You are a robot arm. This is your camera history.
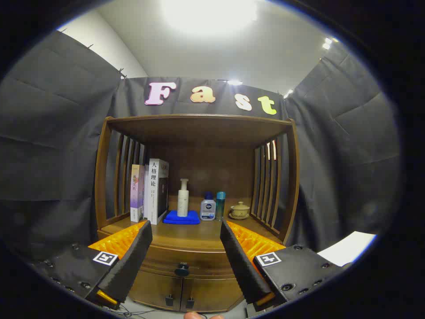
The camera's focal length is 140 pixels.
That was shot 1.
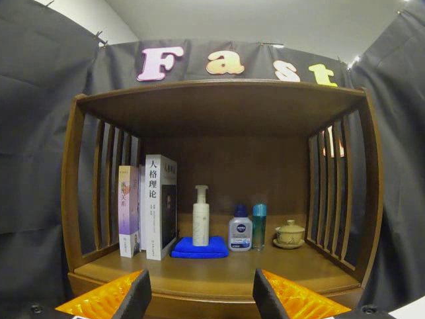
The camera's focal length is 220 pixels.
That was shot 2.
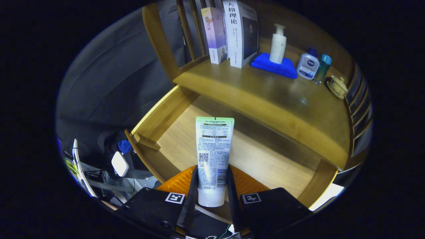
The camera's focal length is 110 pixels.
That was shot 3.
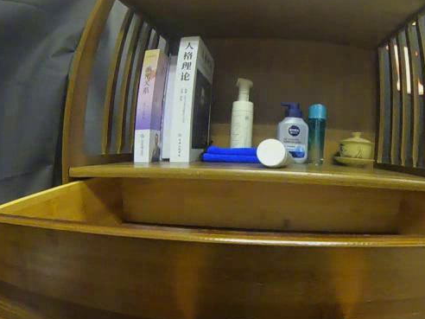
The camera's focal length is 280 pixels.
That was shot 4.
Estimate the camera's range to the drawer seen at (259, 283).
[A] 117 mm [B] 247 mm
A
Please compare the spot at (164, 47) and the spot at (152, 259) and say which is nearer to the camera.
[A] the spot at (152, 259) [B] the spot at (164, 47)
A
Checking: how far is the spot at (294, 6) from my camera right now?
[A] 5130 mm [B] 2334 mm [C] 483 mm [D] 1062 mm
C
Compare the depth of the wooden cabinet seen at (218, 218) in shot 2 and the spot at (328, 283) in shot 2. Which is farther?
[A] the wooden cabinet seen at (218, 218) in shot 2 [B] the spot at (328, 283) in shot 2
A
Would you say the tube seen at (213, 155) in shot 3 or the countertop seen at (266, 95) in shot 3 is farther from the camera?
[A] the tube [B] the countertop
B
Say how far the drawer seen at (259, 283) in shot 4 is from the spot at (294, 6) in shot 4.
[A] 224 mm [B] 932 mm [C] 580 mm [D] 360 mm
C
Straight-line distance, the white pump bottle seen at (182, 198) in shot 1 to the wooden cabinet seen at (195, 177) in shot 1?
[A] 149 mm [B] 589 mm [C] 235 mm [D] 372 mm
A
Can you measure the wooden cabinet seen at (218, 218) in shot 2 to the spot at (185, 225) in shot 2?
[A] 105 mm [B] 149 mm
A
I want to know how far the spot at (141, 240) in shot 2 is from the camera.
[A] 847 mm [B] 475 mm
B
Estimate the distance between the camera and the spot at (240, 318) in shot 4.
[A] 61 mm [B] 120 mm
B
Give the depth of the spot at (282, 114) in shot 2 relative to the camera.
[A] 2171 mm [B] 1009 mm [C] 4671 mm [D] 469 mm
D
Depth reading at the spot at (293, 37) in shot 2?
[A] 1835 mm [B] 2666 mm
A
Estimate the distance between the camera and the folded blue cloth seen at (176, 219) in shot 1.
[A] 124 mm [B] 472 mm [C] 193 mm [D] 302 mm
B
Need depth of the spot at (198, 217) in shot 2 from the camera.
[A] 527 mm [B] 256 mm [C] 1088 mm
A
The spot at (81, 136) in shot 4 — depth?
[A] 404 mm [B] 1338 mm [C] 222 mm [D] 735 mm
A
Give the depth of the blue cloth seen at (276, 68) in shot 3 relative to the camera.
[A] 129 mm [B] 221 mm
B
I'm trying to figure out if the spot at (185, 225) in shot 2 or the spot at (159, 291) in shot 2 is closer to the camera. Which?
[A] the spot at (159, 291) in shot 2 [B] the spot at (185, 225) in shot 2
A
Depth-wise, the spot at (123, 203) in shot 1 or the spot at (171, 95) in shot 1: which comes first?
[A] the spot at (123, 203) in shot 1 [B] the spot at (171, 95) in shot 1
A
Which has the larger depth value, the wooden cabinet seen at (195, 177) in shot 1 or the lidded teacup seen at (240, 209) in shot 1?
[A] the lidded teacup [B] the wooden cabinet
B
